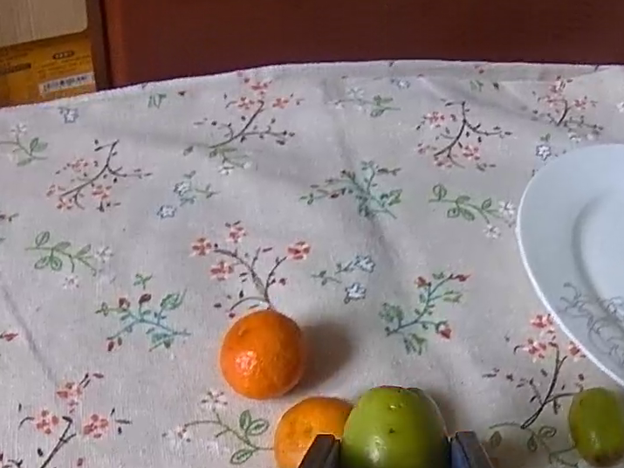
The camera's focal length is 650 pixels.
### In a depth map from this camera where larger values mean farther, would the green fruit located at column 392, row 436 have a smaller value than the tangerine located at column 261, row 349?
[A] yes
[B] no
A

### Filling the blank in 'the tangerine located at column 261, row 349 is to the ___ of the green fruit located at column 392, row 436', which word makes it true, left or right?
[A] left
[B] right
A

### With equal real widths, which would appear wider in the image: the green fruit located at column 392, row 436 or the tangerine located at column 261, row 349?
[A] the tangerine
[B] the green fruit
B

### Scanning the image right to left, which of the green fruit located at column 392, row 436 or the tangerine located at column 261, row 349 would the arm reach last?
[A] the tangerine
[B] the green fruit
A

